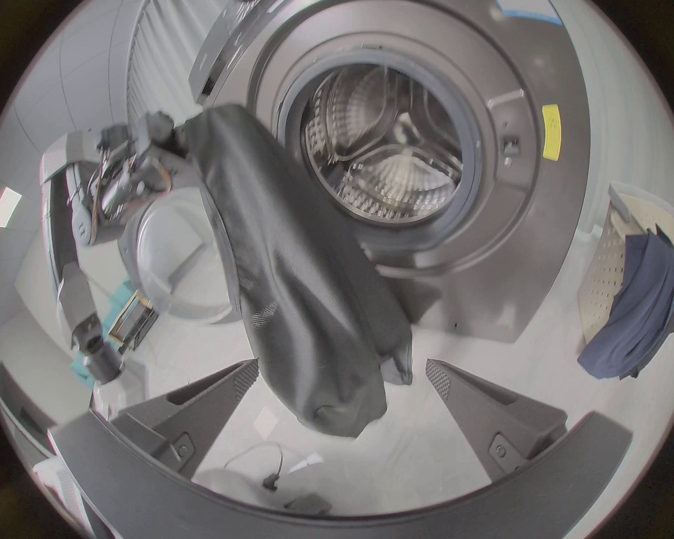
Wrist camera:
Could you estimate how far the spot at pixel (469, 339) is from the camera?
Approx. 15.5 inches
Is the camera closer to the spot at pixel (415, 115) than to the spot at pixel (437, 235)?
No
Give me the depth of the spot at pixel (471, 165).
Approx. 6.3 inches
